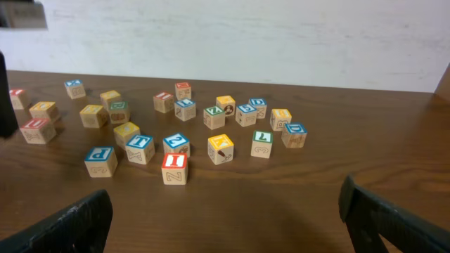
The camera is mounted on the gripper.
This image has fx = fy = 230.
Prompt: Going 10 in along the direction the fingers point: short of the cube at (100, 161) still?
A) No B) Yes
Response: A

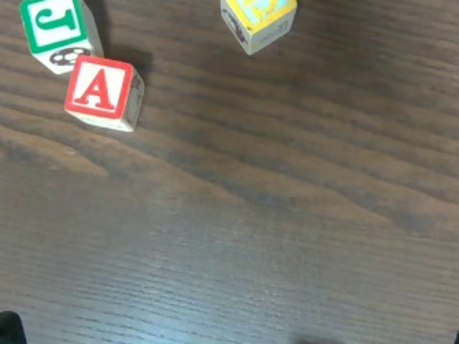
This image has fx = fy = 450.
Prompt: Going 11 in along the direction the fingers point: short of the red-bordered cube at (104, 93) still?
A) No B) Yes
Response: A

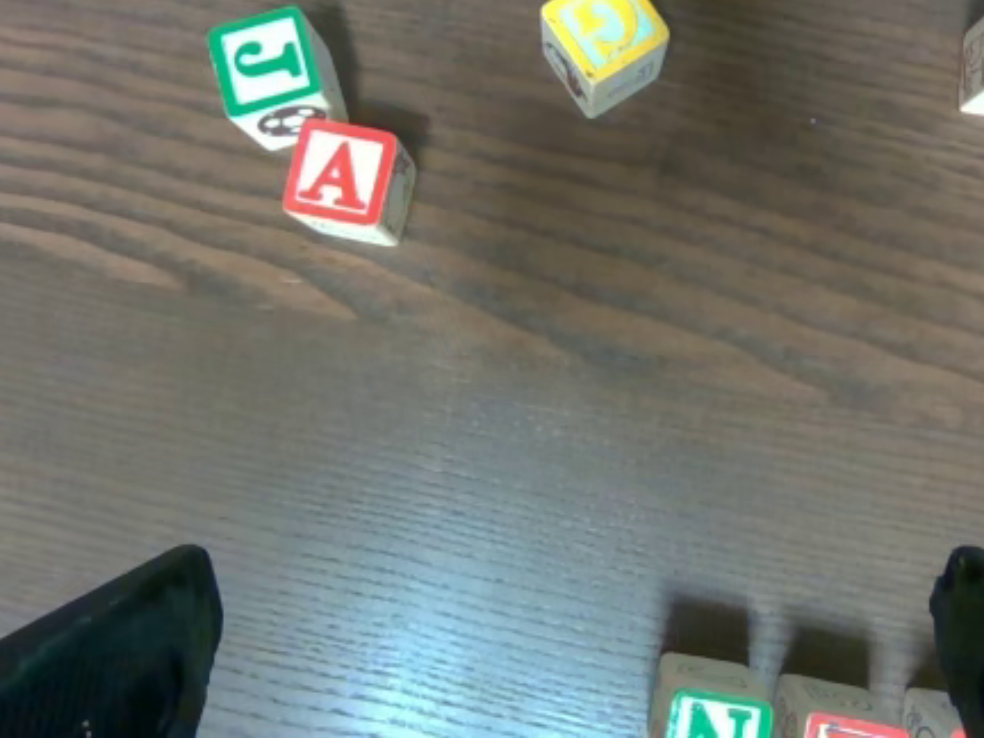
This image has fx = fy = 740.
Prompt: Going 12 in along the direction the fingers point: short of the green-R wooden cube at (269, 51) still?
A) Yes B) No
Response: B

